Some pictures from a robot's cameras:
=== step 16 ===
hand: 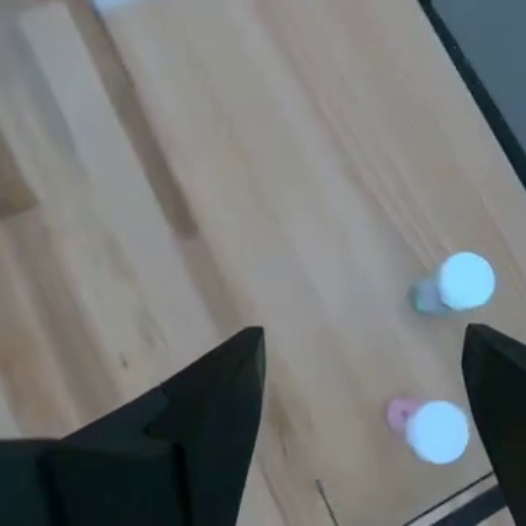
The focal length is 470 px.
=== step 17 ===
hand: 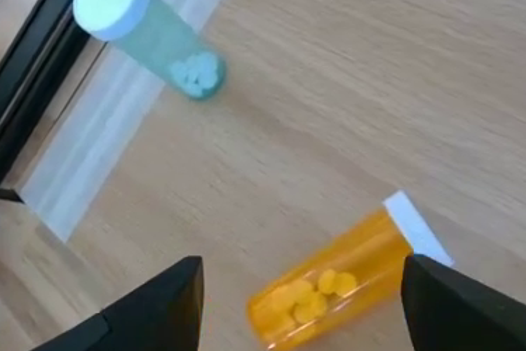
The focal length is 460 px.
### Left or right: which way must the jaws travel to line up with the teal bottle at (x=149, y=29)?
Left.

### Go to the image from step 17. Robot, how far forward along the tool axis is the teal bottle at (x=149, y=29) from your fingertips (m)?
0.067 m.

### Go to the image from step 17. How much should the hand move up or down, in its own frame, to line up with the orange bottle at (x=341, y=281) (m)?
Down 0.019 m.

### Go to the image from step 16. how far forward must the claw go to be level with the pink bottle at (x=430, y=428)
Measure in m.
0.074 m.

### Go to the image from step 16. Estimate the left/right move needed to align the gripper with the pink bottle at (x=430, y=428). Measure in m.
Right 0.036 m.

